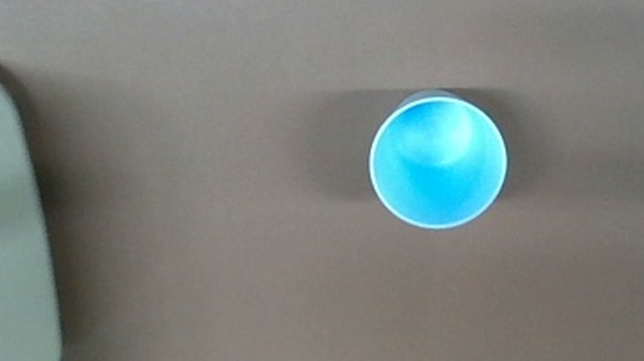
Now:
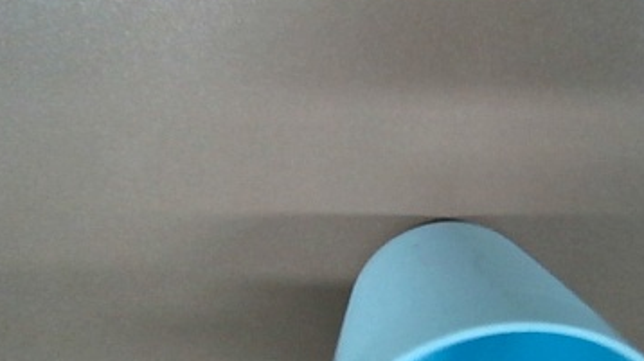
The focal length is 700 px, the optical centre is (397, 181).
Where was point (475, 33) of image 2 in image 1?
[440, 7]
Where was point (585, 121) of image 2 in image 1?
[490, 44]
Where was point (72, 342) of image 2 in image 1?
[266, 152]
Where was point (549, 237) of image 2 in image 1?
[477, 98]
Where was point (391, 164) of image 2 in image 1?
[406, 65]
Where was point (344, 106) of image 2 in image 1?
[385, 40]
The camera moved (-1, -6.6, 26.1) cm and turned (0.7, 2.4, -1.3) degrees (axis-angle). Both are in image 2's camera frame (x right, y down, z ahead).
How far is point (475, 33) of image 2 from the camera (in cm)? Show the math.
In image 1: (440, 7)
Lens distortion: small
With the camera's turn undone = (440, 7) rotated by (-0.7, -2.4, 1.3) degrees = (414, 17)
Parallax in x = 414 - 475 = -61 px
Pixels from centre = 414 - 397 = 17 px
Depth = (focal length × move right - pixels from centre × move ahead) / parallax = (700 × (-1) - 17 × 26.1) / (-61) = (-700 - 443.7) / (-61) = -1143.7 / (-61) = 18.7 cm
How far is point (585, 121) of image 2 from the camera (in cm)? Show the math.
In image 1: (490, 44)
Lens distortion: small
With the camera's turn undone = (490, 44) rotated by (-0.7, -2.4, 1.3) degrees = (463, 55)
Parallax in x = 463 - 585 = -122 px
Pixels from centre = 463 - 397 = 66 px
Depth = (focal length × move right - pixels from centre × move ahead) / parallax = (700 × (-1) - 66 × 26.1) / (-122) = (-700 - 1722.6) / (-122) = -2422.6 / (-122) = 19.9 cm
